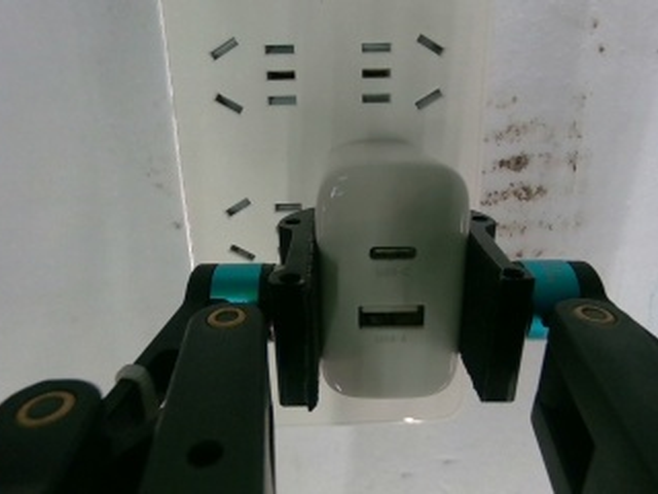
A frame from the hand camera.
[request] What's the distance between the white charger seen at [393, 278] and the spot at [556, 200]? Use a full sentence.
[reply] A string stretched from the white charger seen at [393, 278] to the spot at [556, 200] would measure 9 cm.
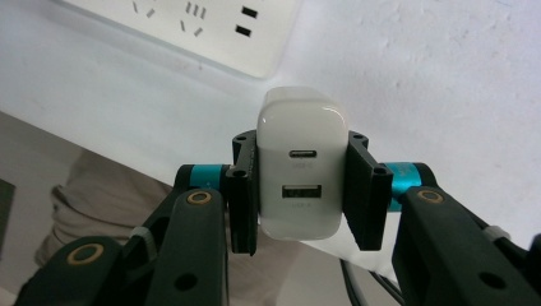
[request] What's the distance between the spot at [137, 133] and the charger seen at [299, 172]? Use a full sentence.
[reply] A string stretched from the spot at [137, 133] to the charger seen at [299, 172] would measure 23 cm.
